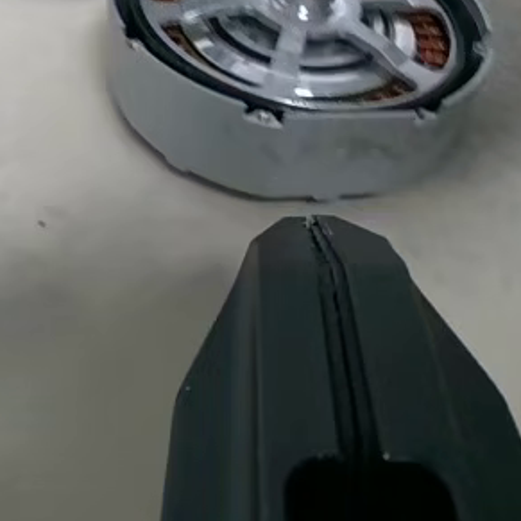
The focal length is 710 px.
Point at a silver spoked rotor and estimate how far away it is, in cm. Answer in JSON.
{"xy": [290, 17], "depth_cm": 17.6}
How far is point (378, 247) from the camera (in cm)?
8.2
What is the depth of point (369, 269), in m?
0.076
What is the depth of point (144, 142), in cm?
17.2
